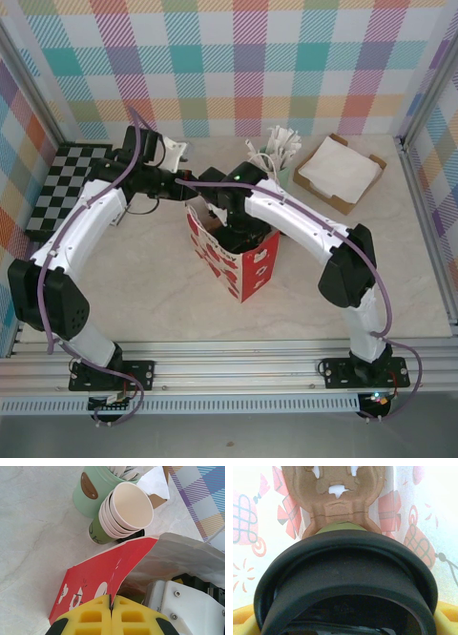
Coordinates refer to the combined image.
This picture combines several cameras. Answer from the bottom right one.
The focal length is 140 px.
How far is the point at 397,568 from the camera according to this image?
0.199 feet

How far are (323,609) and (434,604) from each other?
52 millimetres

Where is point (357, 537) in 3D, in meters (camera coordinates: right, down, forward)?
(0.005, -0.006, 0.055)

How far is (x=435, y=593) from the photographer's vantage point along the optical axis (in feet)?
0.21

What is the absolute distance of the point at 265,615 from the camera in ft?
0.22

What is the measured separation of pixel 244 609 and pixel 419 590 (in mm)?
89

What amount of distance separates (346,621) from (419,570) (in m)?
0.04

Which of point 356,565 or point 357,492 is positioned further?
point 357,492

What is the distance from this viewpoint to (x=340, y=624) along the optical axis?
64 mm

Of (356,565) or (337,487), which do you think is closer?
(356,565)

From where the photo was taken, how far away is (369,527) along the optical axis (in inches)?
6.74

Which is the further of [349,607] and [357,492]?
[357,492]

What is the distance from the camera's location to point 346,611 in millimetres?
64

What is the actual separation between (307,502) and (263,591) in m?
0.14

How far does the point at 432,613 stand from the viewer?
0.07 metres

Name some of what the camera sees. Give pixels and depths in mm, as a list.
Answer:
- takeout coffee (345, 571): 50 mm

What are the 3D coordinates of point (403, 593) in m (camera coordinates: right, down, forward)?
(0.021, 0.015, 0.049)

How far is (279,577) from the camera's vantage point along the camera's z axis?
6.3cm
